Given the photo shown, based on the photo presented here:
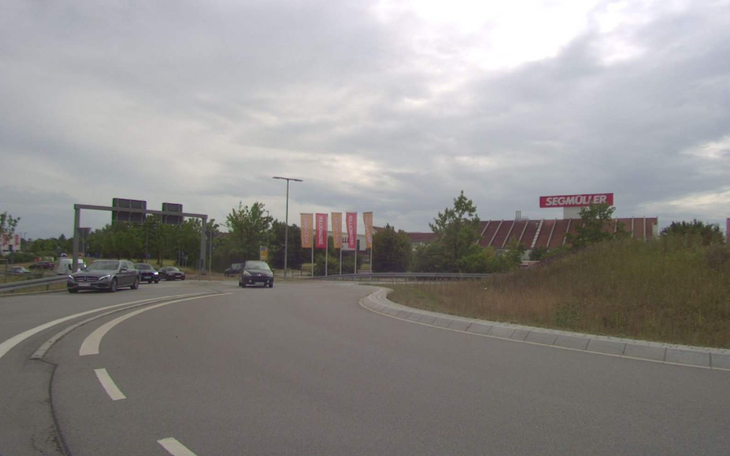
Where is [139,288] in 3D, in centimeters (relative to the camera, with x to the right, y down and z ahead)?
(-1154, 302, 2356)

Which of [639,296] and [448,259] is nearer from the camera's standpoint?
[639,296]

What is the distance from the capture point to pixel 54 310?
13639 millimetres

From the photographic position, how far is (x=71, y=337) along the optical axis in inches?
331

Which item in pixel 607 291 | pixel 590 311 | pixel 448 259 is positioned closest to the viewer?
pixel 590 311

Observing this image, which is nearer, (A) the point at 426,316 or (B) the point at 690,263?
(A) the point at 426,316

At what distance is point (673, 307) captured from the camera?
435 inches

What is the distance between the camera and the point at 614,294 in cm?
1300

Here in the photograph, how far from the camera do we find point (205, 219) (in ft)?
161

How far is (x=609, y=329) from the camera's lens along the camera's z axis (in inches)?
421

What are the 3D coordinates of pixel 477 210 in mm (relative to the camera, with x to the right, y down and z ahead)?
(11993, -1774, 49425)

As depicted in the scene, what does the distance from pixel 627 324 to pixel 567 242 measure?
156ft

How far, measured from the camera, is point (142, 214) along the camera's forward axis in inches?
1778

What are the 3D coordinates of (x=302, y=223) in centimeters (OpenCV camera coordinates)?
(-755, -58, 5620)

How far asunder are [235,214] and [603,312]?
193 ft

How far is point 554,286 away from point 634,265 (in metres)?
2.66

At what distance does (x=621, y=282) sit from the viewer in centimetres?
1384

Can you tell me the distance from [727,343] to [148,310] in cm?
1428

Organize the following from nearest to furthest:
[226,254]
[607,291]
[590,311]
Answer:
[590,311], [607,291], [226,254]

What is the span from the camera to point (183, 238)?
75.1 meters

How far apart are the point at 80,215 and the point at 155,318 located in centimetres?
3696

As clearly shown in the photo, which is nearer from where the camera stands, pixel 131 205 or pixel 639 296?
pixel 639 296

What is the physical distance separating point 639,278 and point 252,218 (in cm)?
5810
